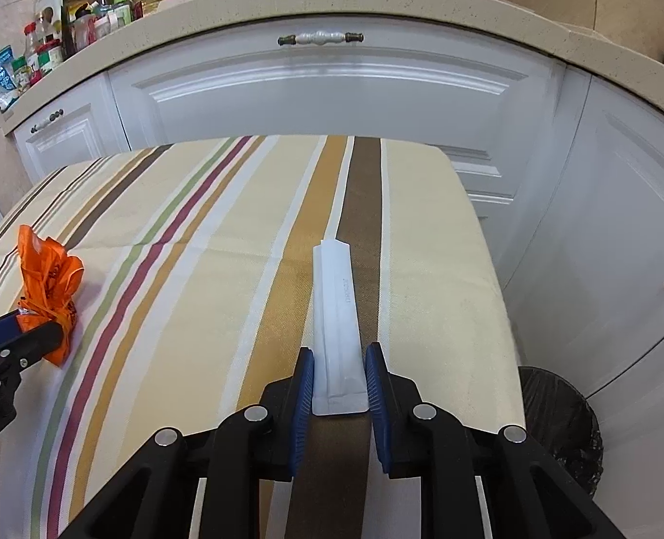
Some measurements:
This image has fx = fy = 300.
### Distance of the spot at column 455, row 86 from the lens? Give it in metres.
~0.376 metres

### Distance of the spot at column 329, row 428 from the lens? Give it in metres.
~0.115 metres

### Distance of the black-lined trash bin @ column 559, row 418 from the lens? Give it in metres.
~0.316 metres

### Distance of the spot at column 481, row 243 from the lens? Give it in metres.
~0.194 metres

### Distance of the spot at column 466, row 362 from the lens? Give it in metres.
~0.133 metres

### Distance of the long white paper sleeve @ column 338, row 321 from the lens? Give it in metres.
~0.134 metres

